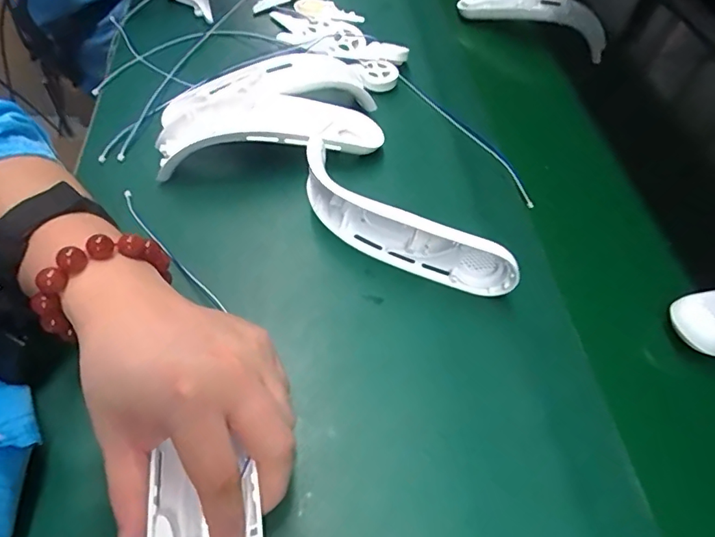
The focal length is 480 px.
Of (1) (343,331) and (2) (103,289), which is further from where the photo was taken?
(1) (343,331)

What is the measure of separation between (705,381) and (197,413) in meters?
0.361

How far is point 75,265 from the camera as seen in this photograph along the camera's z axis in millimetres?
257

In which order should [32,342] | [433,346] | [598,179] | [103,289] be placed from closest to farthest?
[103,289]
[32,342]
[433,346]
[598,179]

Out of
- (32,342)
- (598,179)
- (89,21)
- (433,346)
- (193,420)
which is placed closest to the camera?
(193,420)

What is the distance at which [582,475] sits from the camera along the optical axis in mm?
293

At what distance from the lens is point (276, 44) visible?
1.743ft

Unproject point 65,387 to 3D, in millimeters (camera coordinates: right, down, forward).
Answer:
(-177, 72, 294)

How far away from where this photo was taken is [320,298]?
1.236 ft

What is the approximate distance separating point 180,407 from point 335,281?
18.2 centimetres

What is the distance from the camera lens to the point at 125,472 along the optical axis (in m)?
0.227

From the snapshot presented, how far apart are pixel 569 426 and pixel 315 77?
0.377 metres

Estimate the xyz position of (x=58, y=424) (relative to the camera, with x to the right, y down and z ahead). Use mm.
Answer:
(-177, 93, 288)

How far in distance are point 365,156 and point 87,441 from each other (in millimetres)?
314

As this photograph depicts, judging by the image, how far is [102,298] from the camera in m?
0.252

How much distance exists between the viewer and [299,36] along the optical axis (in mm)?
557

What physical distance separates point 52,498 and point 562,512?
0.970 ft

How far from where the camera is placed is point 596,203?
0.564m

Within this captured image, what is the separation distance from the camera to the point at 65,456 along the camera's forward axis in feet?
0.928

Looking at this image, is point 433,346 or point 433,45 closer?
point 433,346

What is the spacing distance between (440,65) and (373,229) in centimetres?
30.0

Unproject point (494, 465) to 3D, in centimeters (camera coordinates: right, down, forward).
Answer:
(9.0, 12.9, 31.0)

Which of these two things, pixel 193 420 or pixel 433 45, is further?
pixel 433 45
